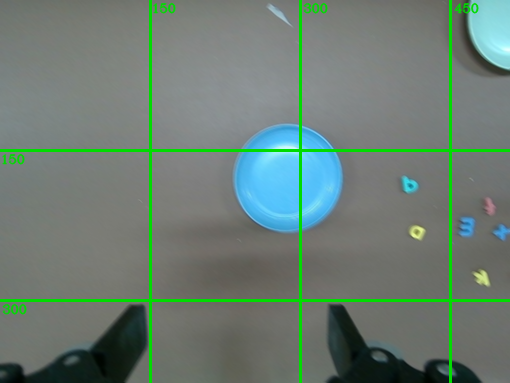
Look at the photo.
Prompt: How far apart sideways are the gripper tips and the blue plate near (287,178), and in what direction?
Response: Right by 2.6 inches

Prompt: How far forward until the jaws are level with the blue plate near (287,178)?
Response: 16.7 inches

